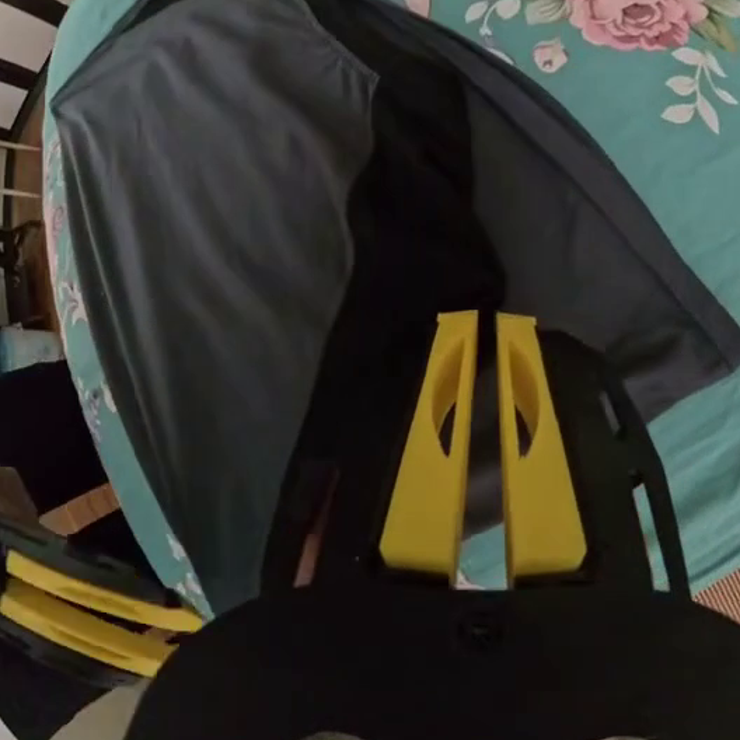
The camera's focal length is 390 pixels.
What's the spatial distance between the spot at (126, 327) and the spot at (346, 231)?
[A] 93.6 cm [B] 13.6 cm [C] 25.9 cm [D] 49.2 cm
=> C
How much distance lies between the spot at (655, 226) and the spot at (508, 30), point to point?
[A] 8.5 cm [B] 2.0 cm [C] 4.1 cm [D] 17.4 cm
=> D
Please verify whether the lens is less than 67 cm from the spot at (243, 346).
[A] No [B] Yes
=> B
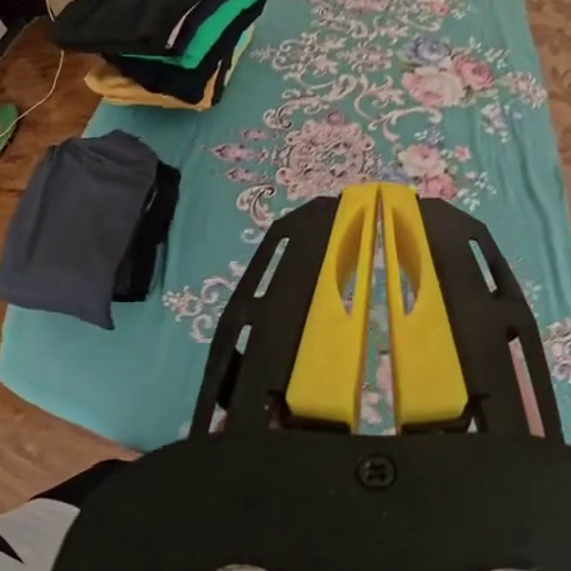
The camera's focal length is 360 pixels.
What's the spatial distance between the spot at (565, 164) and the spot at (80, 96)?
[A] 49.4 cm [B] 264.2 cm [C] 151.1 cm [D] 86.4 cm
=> B
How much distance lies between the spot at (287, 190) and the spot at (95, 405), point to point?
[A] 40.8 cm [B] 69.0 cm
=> B
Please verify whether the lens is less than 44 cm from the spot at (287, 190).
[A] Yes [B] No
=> B
